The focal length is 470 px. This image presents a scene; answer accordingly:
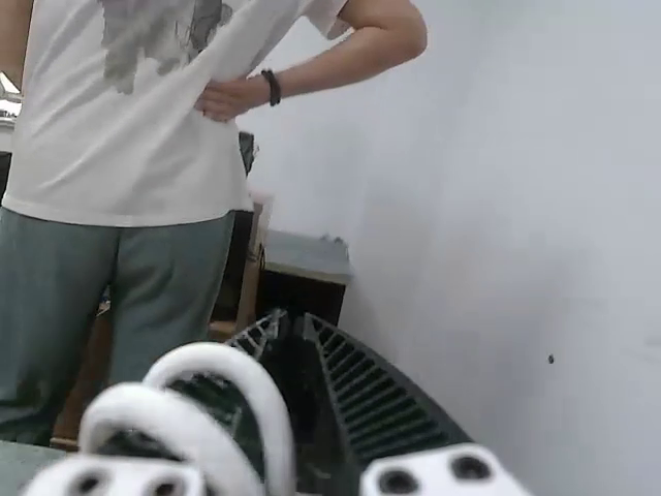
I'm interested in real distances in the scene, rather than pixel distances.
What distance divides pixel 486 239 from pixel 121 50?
0.857 metres

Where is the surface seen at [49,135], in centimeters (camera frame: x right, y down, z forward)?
(-34.2, -13.3, 58.6)

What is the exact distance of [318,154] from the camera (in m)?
1.597

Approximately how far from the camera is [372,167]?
1566 millimetres

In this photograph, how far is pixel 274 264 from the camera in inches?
51.89

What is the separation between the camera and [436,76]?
1.488 m

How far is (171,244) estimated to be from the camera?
0.667 metres

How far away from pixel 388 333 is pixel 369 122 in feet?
2.330

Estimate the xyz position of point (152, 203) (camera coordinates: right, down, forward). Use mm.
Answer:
(-234, -54, 642)

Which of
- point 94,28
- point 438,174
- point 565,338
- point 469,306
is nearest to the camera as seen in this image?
point 94,28

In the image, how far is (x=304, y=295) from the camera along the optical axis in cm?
144.2

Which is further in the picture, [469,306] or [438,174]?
[438,174]

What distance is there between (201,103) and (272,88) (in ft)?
0.335

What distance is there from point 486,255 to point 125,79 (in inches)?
33.02

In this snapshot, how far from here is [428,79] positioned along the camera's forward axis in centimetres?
149.6

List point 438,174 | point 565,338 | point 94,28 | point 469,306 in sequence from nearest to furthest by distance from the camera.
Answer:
point 94,28 → point 565,338 → point 469,306 → point 438,174

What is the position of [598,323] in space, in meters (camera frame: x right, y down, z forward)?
(0.406, 0.121, 0.695)

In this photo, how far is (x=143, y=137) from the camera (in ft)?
1.991

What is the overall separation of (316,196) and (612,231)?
3.393ft

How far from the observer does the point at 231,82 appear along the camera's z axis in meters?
0.642

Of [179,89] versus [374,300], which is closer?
[179,89]

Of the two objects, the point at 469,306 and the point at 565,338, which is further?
the point at 469,306

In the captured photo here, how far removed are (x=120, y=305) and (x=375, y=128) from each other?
108.5 centimetres
